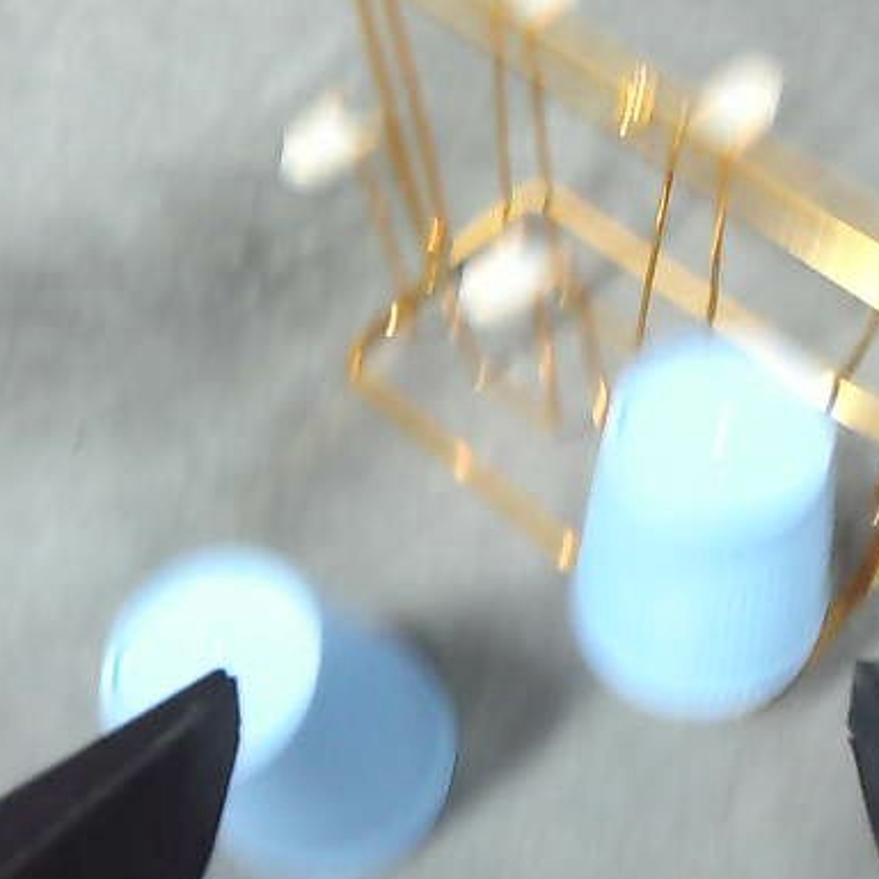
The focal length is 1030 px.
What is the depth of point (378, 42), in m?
0.533
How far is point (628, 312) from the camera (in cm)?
44.7
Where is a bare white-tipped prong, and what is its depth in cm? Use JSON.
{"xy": [326, 140], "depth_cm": 30.6}
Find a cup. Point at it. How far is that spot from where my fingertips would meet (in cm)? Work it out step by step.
Where the fingertips would meet: pixel (552, 700), depth ≈ 12.3 cm
Cup: pixel (701, 580), depth ≈ 25.2 cm
Forward = object depth - fingertip depth = 25.2 - 12.3 = 12.9 cm
Right of the fingertips ≈ 3.7 cm
Down from the fingertips ≈ 0.2 cm
Distance = sqrt(forward^2 + right^2 + down^2) = sqrt(12.9^2 + 3.7^2 + 0.2^2) = 13.4 cm
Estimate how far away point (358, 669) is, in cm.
28.6
